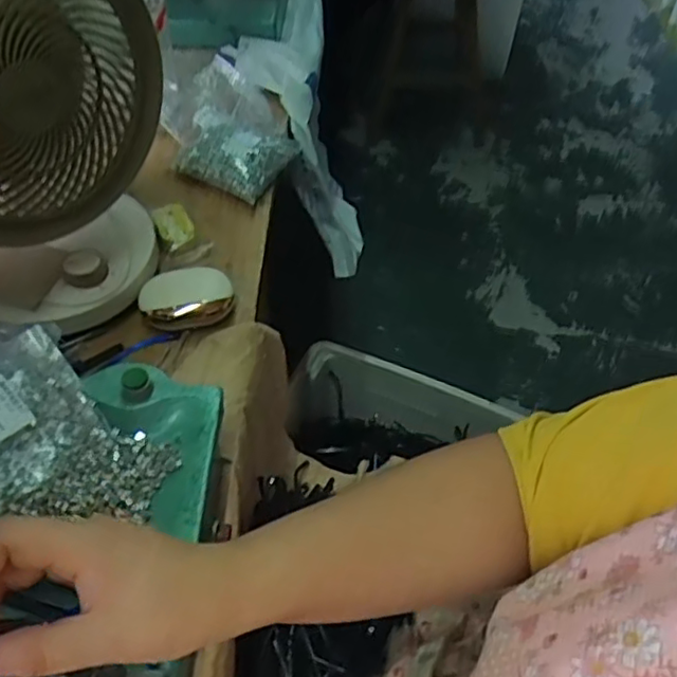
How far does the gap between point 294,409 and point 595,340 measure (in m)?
0.844

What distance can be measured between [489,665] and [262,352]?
371 millimetres

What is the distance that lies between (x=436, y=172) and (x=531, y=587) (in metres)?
1.984

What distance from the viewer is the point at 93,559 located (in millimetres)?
275

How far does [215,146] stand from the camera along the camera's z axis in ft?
2.454

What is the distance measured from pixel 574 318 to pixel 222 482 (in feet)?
4.565

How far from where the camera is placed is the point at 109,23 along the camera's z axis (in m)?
0.502

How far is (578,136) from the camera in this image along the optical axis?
2.251 metres

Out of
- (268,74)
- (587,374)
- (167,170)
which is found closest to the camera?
(167,170)

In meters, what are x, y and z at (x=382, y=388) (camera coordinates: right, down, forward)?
(0.079, 0.090, 1.200)

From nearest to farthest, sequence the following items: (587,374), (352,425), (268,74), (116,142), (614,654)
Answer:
(614,654)
(116,142)
(268,74)
(352,425)
(587,374)

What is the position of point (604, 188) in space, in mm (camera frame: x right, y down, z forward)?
(835, -470, 2098)

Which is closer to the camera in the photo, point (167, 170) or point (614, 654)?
point (614, 654)

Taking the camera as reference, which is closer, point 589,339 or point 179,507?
point 179,507

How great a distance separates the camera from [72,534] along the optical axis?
27.5 cm

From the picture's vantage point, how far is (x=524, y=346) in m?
1.657

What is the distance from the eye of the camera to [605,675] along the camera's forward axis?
0.257 m

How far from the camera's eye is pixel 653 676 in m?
0.244

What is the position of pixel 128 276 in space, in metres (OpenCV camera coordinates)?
(-0.196, -0.058, 0.623)

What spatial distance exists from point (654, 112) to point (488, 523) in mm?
2378

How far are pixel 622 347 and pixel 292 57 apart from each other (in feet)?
3.549

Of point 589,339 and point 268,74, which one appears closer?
point 268,74

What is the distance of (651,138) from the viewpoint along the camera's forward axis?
2.247 meters
